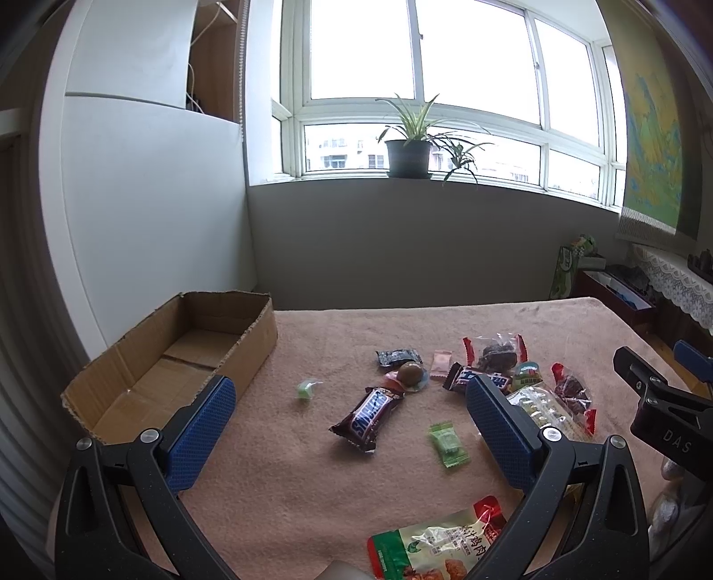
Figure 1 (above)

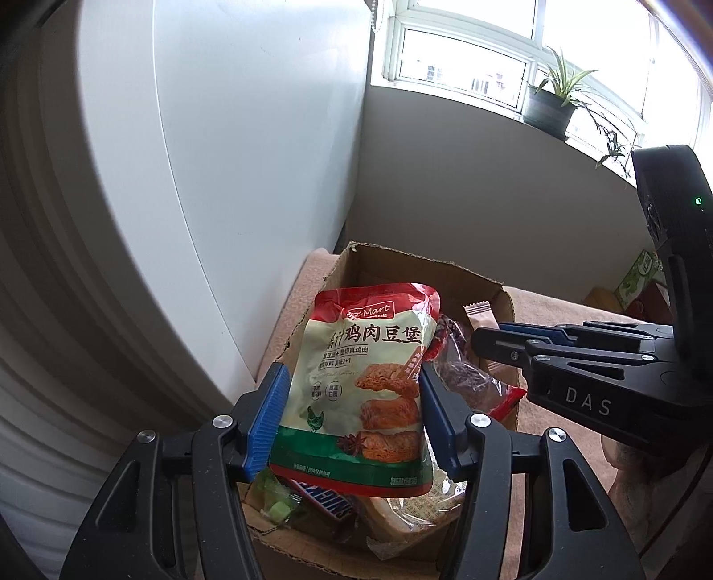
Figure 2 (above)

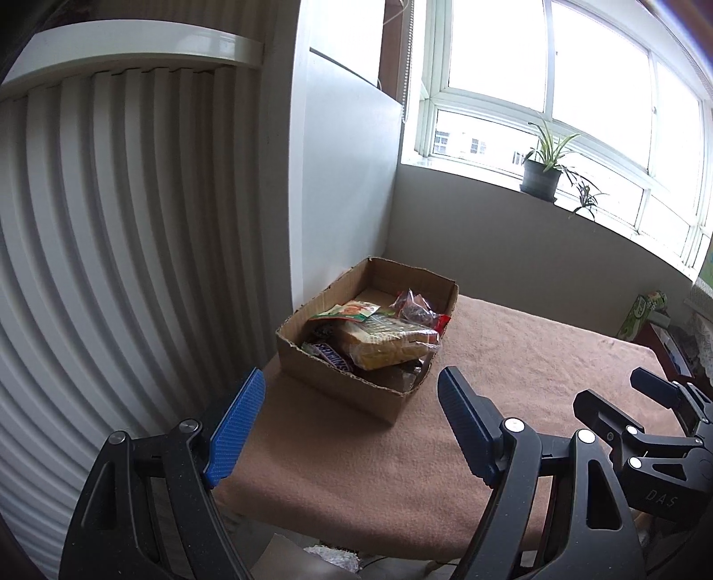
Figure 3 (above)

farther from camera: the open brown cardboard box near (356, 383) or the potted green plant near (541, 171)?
I think the potted green plant.
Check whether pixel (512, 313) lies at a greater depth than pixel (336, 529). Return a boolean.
True
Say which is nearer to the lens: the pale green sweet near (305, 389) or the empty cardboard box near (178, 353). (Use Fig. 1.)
The pale green sweet is nearer the lens.
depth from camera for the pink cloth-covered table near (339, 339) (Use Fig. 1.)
It's about 358 mm away.
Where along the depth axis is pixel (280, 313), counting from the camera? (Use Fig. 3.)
About 385 mm from the camera.
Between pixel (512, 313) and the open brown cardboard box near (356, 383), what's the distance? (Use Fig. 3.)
Looks like 380 mm.
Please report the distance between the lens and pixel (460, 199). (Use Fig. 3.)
I'd estimate 806 mm.
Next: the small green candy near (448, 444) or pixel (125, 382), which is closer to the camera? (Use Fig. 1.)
I'd say the small green candy near (448, 444).
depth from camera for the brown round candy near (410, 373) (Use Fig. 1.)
Close to 277 mm.
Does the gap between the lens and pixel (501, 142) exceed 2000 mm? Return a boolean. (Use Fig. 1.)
False
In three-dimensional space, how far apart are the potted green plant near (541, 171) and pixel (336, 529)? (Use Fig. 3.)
About 989 mm apart.
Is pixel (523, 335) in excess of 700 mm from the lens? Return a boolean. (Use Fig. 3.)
False
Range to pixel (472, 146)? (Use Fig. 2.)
The camera is 568 mm from pixel (472, 146).
